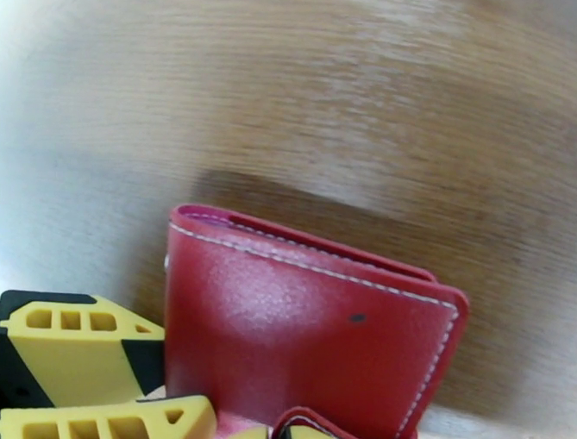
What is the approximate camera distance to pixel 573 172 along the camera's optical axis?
0.07 meters

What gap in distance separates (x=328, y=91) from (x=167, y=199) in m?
0.06

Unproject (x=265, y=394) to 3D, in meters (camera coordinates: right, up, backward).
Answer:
(-0.007, -0.048, -0.092)

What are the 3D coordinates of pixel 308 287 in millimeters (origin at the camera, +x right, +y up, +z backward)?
(4, -15, -81)

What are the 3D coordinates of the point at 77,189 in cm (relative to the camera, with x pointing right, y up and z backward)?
(-8.5, 1.4, -12.8)

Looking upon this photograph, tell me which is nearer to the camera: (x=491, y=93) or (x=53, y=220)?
(x=491, y=93)

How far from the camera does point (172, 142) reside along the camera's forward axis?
105mm

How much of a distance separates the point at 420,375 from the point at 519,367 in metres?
0.03

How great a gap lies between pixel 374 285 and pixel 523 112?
0.06 m

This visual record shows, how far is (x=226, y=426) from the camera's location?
0.322ft

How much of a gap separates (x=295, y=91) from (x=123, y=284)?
3.69 inches

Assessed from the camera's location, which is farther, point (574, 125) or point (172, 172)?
point (172, 172)

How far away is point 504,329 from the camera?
0.08 m

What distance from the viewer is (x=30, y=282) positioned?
0.16m

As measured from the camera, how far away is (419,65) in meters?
0.08

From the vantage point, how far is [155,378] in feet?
0.36

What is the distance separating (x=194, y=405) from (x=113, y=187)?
0.259 ft

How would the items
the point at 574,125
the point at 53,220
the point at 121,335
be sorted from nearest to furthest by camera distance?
the point at 574,125, the point at 121,335, the point at 53,220

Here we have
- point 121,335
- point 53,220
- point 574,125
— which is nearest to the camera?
point 574,125

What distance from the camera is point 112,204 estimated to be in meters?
0.12

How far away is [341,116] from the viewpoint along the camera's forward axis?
85mm

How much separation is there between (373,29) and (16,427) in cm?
12.6
